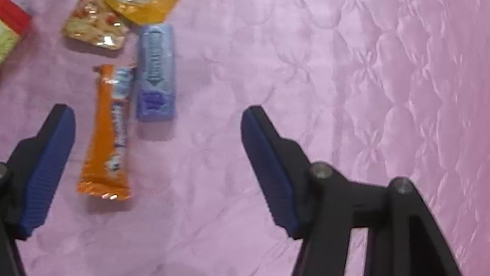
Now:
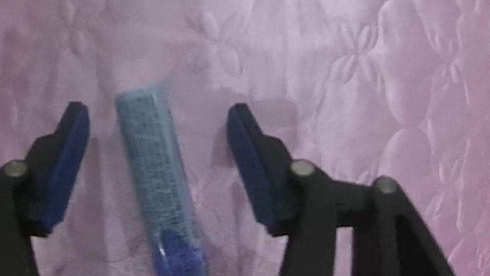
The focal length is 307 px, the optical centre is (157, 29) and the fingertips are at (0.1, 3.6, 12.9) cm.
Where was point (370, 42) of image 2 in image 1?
[373, 59]
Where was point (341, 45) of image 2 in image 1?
[357, 63]
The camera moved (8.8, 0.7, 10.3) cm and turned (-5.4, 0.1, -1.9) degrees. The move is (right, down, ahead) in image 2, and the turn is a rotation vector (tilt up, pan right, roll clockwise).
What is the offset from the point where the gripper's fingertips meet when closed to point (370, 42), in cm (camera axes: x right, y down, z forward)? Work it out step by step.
Match in image 1: (373, 59)
Lens distortion: too large to triangulate
Depth by eye ≈ 13.5 cm
Right of the camera ≈ 11.4 cm
Down from the camera ≈ 0.7 cm
From the fingertips = (right, down, depth) - fingertips = (11.4, 0.7, 13.5) - (0.1, 3.6, 12.9) = (11.3, -2.9, 0.6) cm
Between the fingers? no
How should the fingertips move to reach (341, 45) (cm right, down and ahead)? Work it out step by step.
Match in image 1: (357, 63)
Lens distortion: too large to triangulate
Depth by eye ≈ 13.6 cm
Right of the camera ≈ 9.4 cm
Down from the camera ≈ 0.8 cm
From the fingertips = (right, down, depth) - fingertips = (9.4, 0.8, 13.6) - (0.1, 3.6, 12.9) = (9.3, -2.8, 0.7) cm
Between the fingers? no
